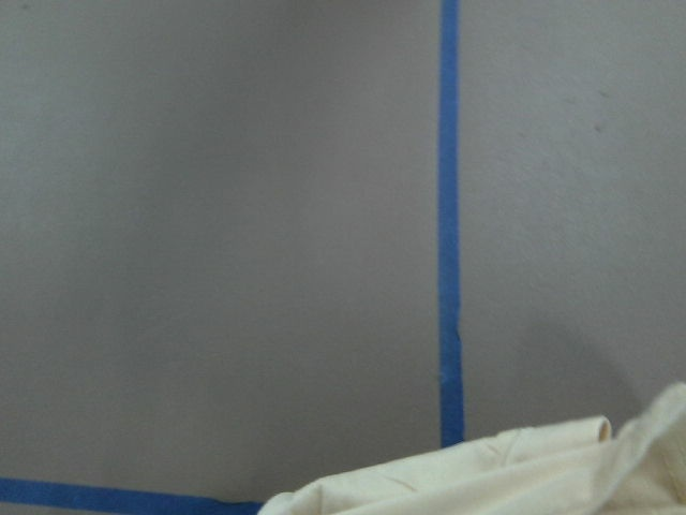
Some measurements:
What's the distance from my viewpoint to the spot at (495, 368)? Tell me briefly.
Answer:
21.8 cm from the camera.
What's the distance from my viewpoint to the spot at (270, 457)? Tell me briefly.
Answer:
21.8 cm from the camera.
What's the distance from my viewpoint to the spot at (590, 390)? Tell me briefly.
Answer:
21.1 cm from the camera.
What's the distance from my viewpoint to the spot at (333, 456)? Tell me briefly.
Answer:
21.5 cm from the camera.
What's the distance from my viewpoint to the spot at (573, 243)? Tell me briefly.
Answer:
23.3 cm from the camera.
